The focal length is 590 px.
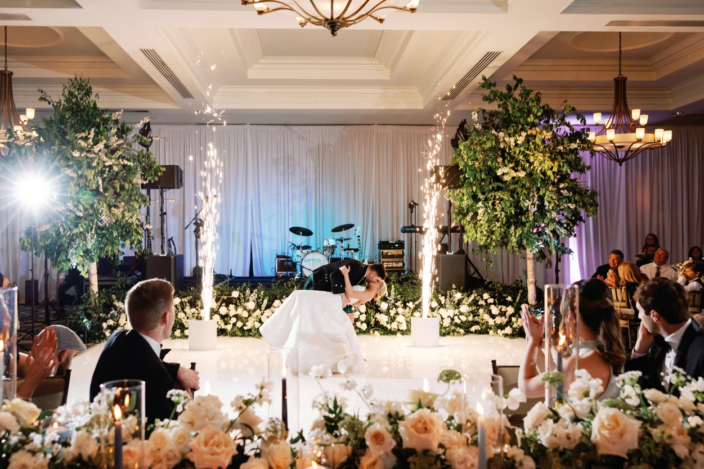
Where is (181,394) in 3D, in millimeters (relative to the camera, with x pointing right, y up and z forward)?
(-503, -472, 1729)

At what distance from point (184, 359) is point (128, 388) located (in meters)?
5.28

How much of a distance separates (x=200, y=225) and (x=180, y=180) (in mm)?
940

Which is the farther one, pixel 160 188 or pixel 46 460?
pixel 160 188

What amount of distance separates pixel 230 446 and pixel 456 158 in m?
6.43

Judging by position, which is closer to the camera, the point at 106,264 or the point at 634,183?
the point at 106,264

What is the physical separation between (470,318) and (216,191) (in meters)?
6.68

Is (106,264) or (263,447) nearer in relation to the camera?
(263,447)

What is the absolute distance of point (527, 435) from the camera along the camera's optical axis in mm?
1697

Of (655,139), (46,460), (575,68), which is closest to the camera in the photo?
(46,460)

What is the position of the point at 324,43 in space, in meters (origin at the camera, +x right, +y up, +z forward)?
(-0.41, 2.80, 8.57)

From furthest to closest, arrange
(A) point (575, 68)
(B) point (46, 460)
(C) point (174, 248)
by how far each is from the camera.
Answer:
(C) point (174, 248)
(A) point (575, 68)
(B) point (46, 460)

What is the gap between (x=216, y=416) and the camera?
1578mm

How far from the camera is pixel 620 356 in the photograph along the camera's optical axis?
2.52 metres

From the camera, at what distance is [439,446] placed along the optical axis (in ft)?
5.08

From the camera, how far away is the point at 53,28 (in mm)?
7564

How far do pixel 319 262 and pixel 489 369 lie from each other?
5905mm

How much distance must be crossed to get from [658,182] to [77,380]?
12084 mm

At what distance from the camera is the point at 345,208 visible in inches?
494

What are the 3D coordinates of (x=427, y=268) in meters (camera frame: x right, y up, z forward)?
(1.11, -0.50, 8.61)

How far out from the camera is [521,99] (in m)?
7.11

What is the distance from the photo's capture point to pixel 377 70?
9712mm

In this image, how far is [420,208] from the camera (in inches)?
495
